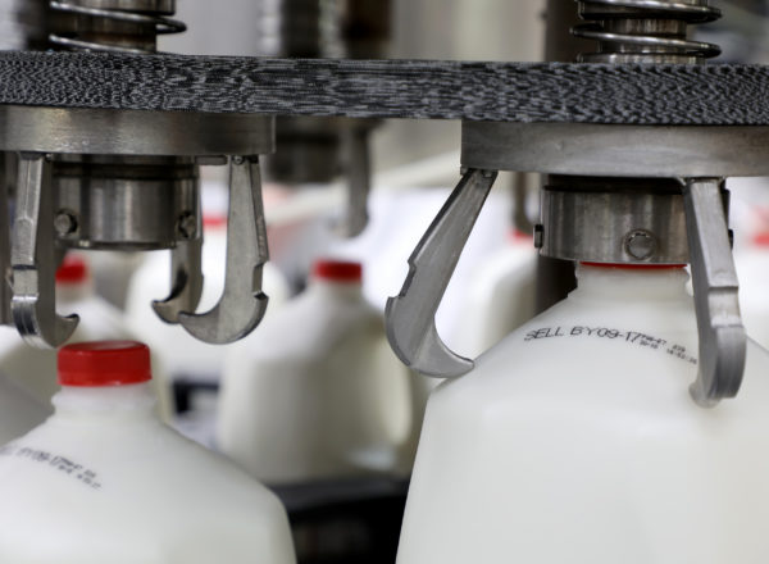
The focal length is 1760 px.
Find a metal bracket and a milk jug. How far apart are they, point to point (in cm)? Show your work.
Metal bracket: at (714, 294), depth: about 67.5 cm
Milk jug: at (317, 389), depth: about 122.5 cm
Offset in the image plane: about 18.7 cm
Depth offset = 122.5 - 67.5 = 55.0 cm
Straight-line distance = sqrt(offset in the image plane^2 + depth offset^2) = sqrt(18.7^2 + 55.0^2) = 58.1 cm
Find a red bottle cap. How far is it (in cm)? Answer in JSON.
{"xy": [635, 265], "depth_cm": 73.5}
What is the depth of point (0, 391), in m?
0.88
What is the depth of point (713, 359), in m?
0.67
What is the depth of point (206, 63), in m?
0.70
